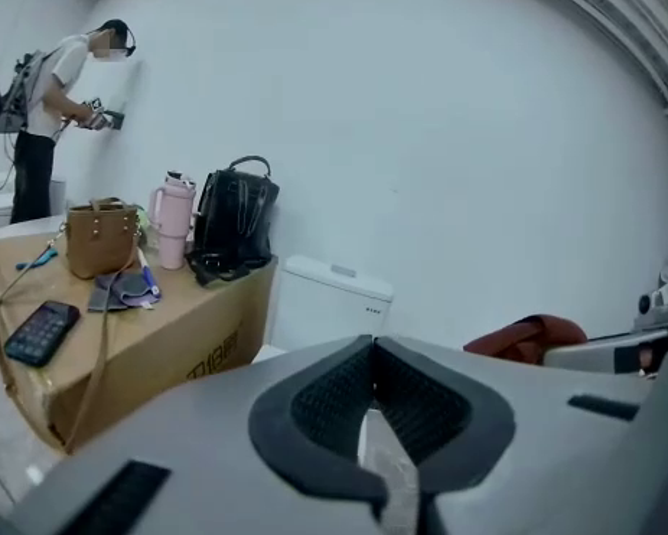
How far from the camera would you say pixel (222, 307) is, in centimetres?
59.8 centimetres
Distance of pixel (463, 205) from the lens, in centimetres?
74.0 centimetres
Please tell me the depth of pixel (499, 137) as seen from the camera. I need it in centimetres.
63.9 centimetres
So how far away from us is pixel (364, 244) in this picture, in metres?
0.844 metres
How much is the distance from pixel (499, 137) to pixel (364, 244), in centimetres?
74.6 centimetres
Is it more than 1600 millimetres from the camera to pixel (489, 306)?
no
